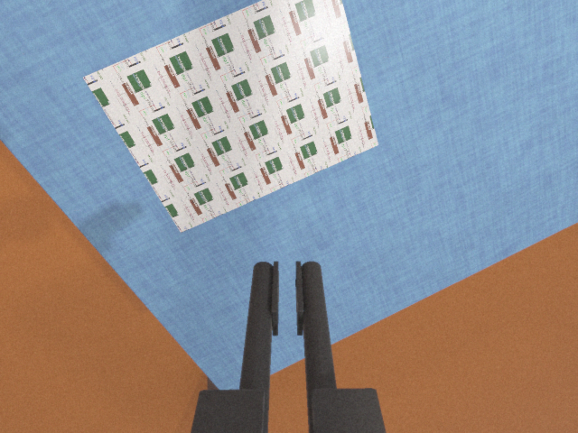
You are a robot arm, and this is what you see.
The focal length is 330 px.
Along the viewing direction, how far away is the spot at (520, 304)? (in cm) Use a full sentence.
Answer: The distance between the lens and the spot at (520, 304) is 198.8 centimeters.
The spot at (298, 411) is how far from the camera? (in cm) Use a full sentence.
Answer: The range from the camera to the spot at (298, 411) is 197.2 centimeters.
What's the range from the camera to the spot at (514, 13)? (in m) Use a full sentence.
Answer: Relative to the camera, the spot at (514, 13) sits at a depth of 0.421 meters.
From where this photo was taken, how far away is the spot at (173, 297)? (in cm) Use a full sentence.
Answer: Looking through the camera, the spot at (173, 297) is about 48.9 centimeters away.
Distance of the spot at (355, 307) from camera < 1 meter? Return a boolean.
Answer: True
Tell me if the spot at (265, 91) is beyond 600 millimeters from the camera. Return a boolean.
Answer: False
